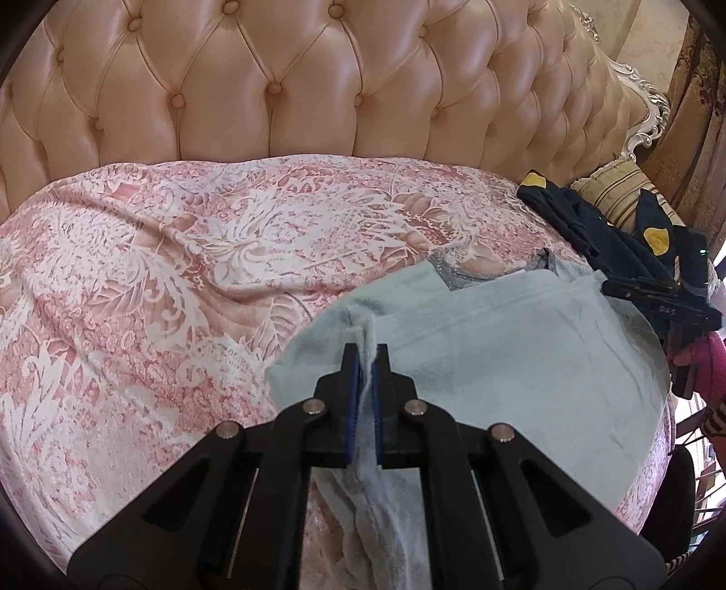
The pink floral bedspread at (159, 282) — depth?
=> 6.7 in
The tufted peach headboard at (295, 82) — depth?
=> 12.0 in
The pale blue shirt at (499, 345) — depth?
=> 6.4 in
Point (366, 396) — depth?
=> 4.6 in
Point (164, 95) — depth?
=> 9.2 in
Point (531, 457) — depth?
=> 2.1 in
